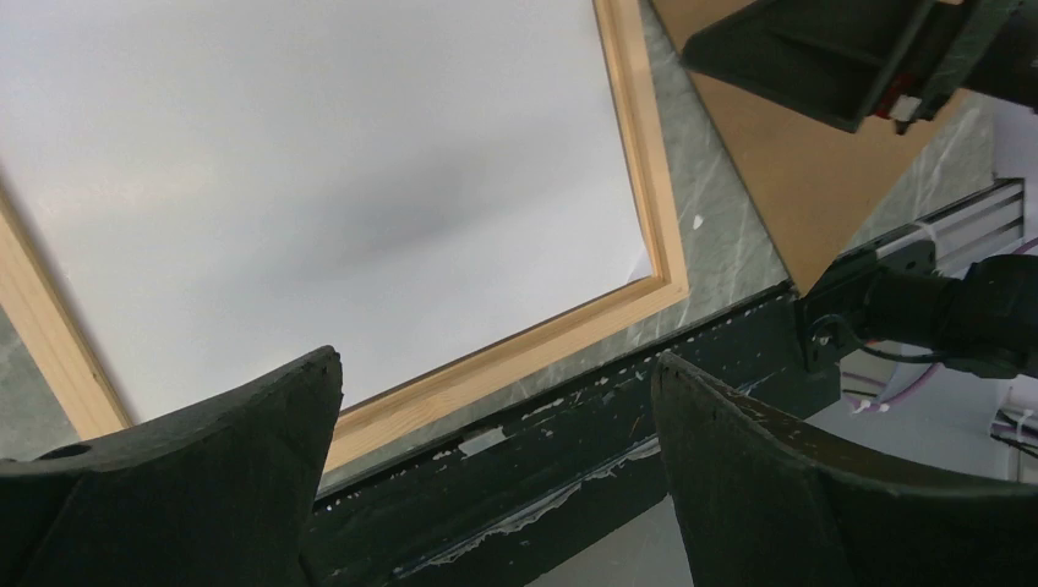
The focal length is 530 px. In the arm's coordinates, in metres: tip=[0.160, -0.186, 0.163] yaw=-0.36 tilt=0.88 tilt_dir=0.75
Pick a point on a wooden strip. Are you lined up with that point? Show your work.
Wooden strip: pixel (31, 300)
Going straight down, the gripper lands at: (370, 296)
Error right in the picture ~ -0.137 m
Error up in the picture ~ 0.007 m
Picture right, in the arm's axes = (cos(yaw), sin(yaw)) = (cos(-0.36), sin(-0.36)) = (0.936, -0.352)
Picture up, in the arm's axes = (-sin(yaw), cos(yaw)) = (0.352, 0.936)
Move = error right * picture right + error up * picture up = -0.137 * (0.936, -0.352) + 0.007 * (0.352, 0.936) = (-0.126, 0.055) m
New position = tip + move = (0.160, -0.186) + (-0.126, 0.055) = (0.034, -0.131) m
Length of the move = sqrt((-0.126)**2 + 0.055**2) = 0.137 m
Lined up (within 0.02 m)? 0.137 >= 0.02, so no
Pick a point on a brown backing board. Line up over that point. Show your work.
Brown backing board: pixel (819, 174)
Going straight down, the gripper lands at: (370, 296)
Error right in the picture ~ 0.364 m
Error up in the picture ~ 0.084 m
Picture right, in the arm's axes = (cos(yaw), sin(yaw)) = (cos(-0.36), sin(-0.36)) = (0.936, -0.352)
Picture up, in the arm's axes = (-sin(yaw), cos(yaw)) = (0.352, 0.936)
Move = error right * picture right + error up * picture up = 0.364 * (0.936, -0.352) + 0.084 * (0.352, 0.936) = (0.370, -0.050) m
New position = tip + move = (0.160, -0.186) + (0.370, -0.050) = (0.530, -0.236) m
Length of the move = sqrt(0.370**2 + (-0.050)**2) = 0.373 m
Lined up before the move (within 0.02 m)? 0.373 >= 0.02, so no
